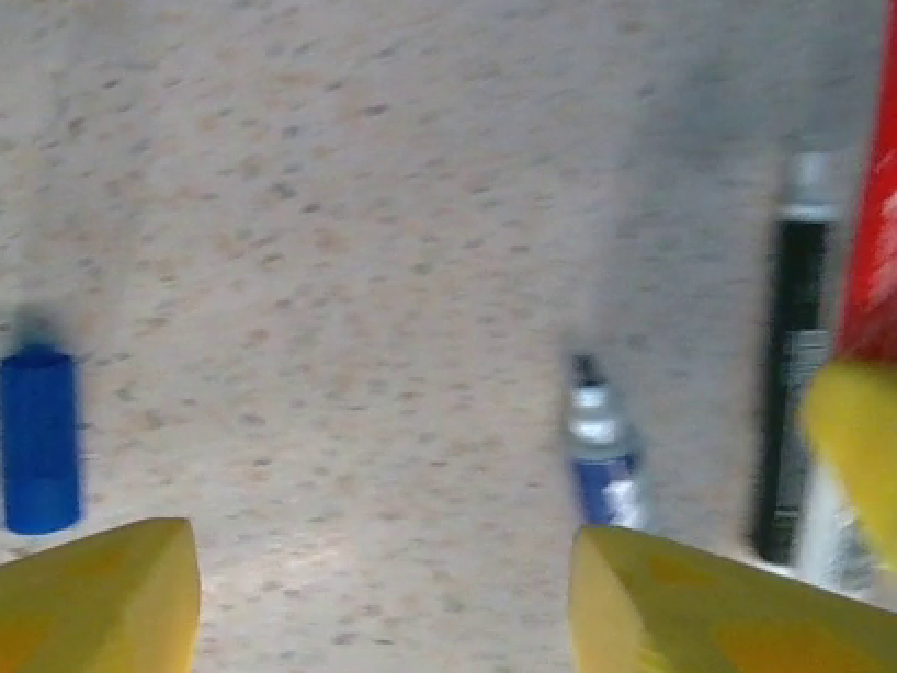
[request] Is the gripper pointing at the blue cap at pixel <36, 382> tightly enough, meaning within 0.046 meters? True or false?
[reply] False.
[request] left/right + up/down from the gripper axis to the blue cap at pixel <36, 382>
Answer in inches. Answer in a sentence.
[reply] To line the gripper up with the blue cap at pixel <36, 382> in its own frame, it should move 2.6 inches left and 0.8 inches down.
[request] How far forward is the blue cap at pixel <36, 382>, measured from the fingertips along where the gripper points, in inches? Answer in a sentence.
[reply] In the gripper's forward direction, the gap from the tips to the blue cap at pixel <36, 382> measures 2.5 inches.
